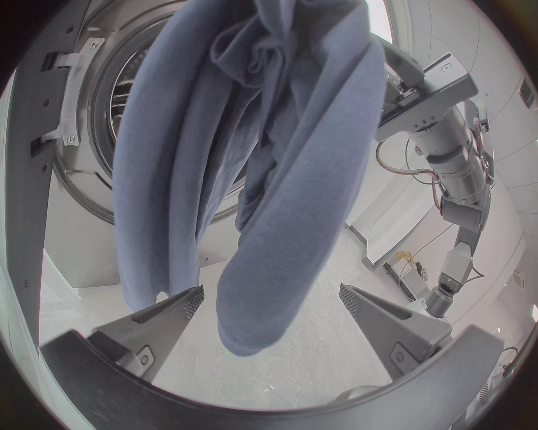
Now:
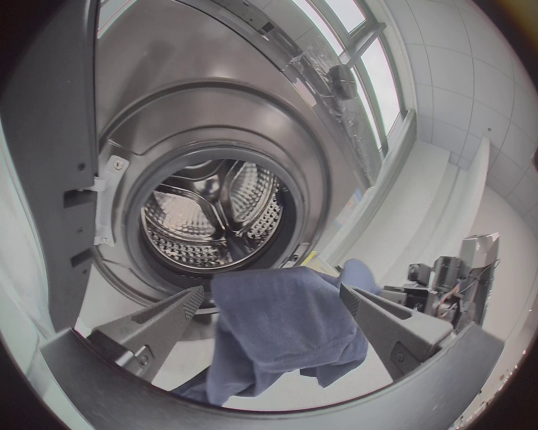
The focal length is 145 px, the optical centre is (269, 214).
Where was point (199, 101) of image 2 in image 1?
out of view
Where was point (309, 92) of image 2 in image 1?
out of view
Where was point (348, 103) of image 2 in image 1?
out of view
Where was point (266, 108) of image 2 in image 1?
out of view
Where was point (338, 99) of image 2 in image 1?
out of view
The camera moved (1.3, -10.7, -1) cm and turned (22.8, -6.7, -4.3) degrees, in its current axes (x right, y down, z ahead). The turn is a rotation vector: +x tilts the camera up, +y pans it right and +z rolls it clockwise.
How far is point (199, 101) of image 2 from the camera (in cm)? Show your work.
Match in image 1: out of view, so can't triangulate
Depth ≈ 12.2 cm
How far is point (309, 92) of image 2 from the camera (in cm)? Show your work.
Match in image 1: out of view, so can't triangulate
Depth ≈ 15.8 cm
